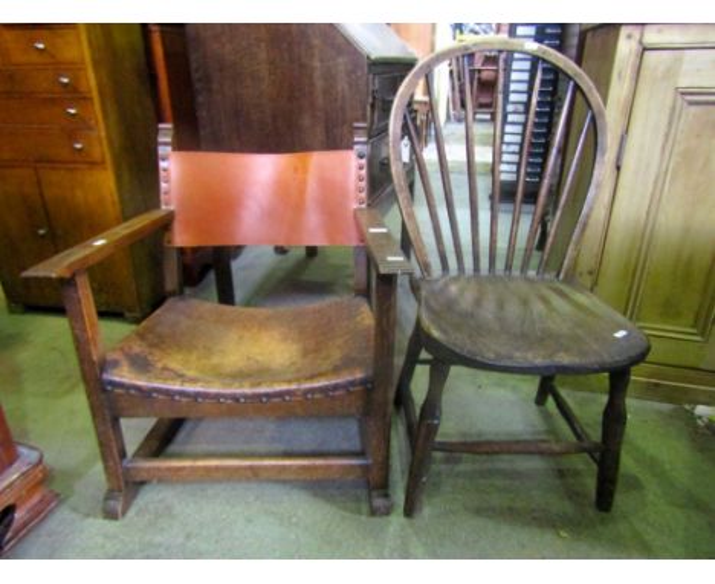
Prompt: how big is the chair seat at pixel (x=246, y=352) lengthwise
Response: about 49.6 cm

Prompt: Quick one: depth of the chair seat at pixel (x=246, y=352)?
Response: about 119.8 cm

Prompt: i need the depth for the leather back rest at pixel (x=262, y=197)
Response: about 135.2 cm

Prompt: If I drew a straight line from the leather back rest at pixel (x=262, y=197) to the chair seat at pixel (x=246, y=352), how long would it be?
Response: about 35.2 cm

